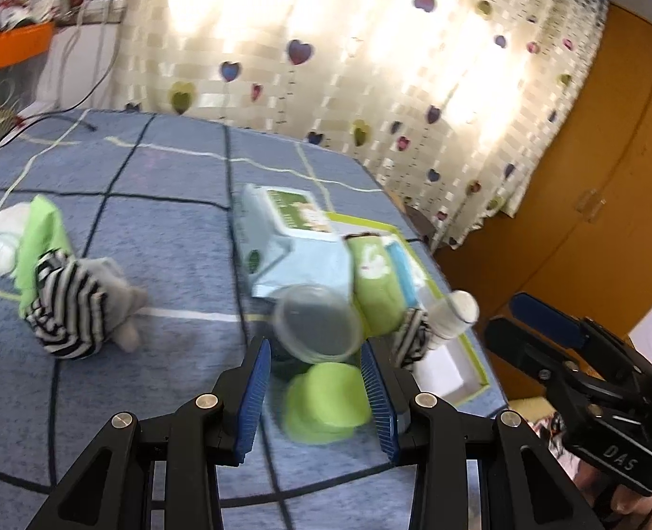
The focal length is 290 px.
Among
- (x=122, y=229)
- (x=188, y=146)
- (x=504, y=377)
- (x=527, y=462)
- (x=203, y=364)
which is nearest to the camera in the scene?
(x=527, y=462)

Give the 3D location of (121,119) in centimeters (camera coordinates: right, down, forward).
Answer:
(-34.0, -24.9, 35.6)

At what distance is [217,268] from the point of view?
0.247 m

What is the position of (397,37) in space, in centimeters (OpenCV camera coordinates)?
(15.8, -48.1, 46.6)

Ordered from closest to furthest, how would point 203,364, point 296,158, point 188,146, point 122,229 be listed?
point 203,364 → point 122,229 → point 188,146 → point 296,158

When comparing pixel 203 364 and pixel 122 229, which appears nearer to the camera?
pixel 203 364

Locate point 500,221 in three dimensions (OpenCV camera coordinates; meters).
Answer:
(0.596, -0.151, 0.865)

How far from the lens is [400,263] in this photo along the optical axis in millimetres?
312

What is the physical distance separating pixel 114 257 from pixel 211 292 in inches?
3.69

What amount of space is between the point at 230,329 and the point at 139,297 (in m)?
0.075

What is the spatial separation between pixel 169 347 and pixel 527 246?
3.191ft

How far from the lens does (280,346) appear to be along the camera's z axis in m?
0.187

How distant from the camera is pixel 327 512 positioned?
0.140 meters

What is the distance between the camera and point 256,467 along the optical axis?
0.484 ft

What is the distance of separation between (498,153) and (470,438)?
2.990 feet

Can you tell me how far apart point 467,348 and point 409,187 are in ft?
2.212

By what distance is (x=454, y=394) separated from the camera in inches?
10.28

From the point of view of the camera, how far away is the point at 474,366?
0.277 metres

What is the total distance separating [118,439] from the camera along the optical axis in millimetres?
50

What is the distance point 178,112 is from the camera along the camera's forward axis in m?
0.441

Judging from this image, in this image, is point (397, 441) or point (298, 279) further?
point (298, 279)

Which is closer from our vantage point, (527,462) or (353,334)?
(527,462)

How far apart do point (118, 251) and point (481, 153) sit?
894 millimetres
